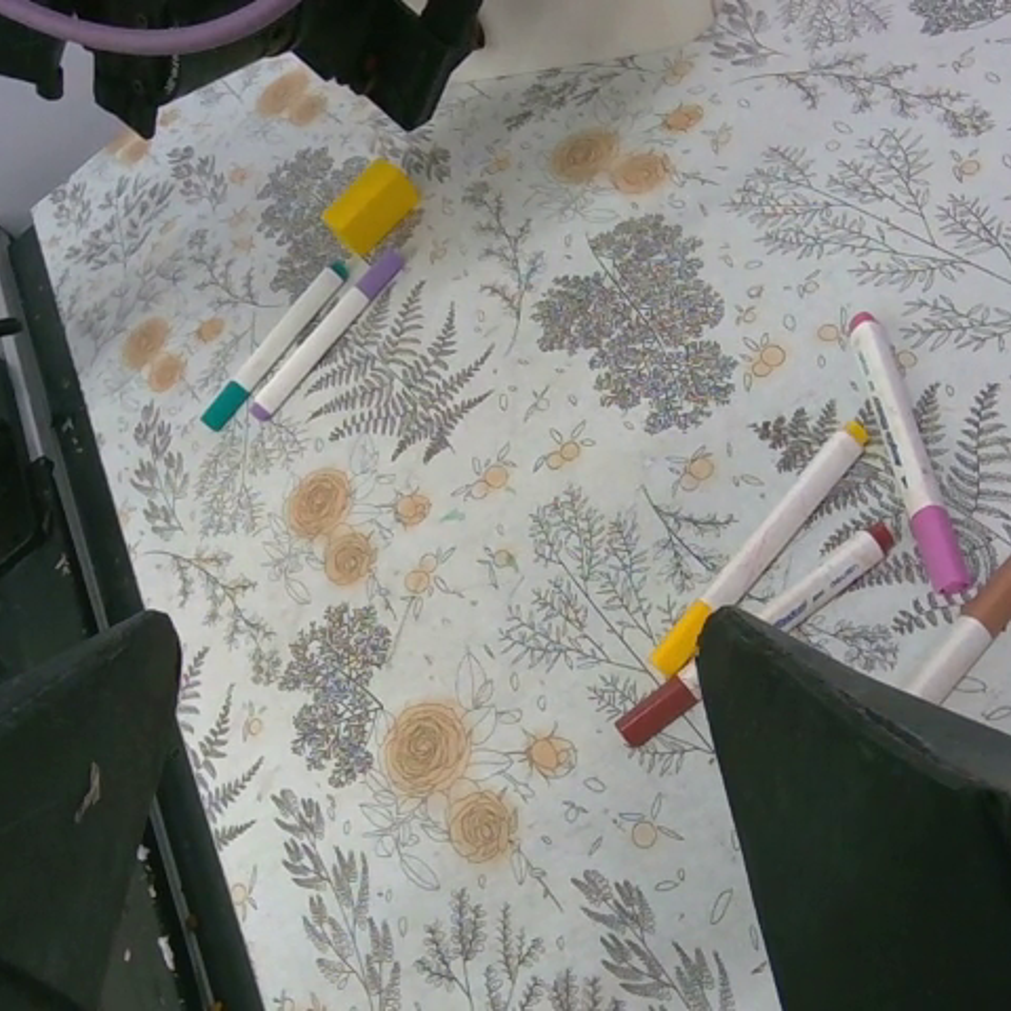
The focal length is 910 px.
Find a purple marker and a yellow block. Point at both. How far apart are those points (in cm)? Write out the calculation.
Purple marker: pixel (380, 274), depth ≈ 52.0 cm
Yellow block: pixel (380, 199), depth ≈ 52.2 cm
Offset across the image ≈ 4.4 cm
Depth offset = 52.2 − 52.0 = 0.2 cm
Distance = √(offset across the image² + depth offset²) = √(4.4² + 0.2²) = 4.4 cm
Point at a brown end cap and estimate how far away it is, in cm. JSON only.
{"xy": [995, 605], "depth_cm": 30.4}
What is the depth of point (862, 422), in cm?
36.1
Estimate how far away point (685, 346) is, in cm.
41.4
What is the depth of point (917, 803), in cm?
8.1
